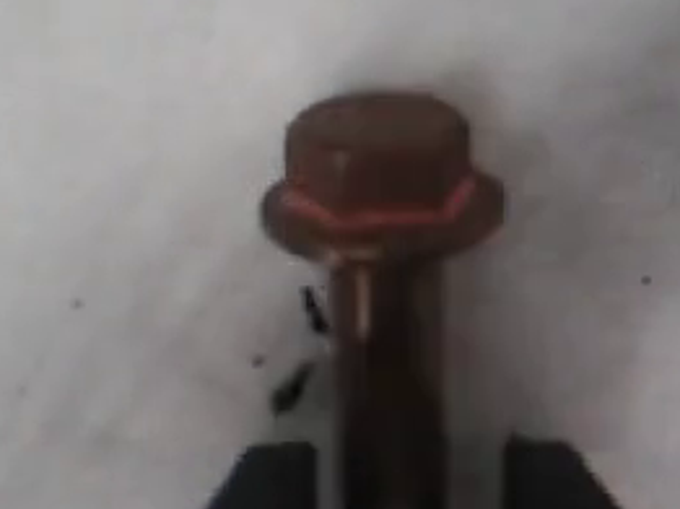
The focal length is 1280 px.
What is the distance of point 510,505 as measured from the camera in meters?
0.11

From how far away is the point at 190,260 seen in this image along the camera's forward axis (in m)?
0.12

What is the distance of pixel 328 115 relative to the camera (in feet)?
0.35

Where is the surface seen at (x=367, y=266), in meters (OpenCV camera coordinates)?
(0.002, 0.001, 0.104)

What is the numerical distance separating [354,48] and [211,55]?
0.01 metres

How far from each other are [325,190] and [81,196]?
0.03 m

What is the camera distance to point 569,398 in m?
0.13

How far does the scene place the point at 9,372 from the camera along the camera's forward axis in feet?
0.42

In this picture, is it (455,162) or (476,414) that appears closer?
(455,162)

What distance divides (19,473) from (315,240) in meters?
0.05

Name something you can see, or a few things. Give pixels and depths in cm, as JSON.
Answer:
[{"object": "bolt", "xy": [388, 349], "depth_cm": 10.7}]

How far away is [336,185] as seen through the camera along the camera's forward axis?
10.1 cm

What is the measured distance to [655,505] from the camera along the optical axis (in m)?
0.13

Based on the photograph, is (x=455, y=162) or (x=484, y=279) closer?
(x=455, y=162)

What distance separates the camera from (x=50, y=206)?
0.12 meters

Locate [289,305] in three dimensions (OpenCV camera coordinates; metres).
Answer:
(-0.005, 0.005, 0.125)

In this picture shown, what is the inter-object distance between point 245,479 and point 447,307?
0.03 m
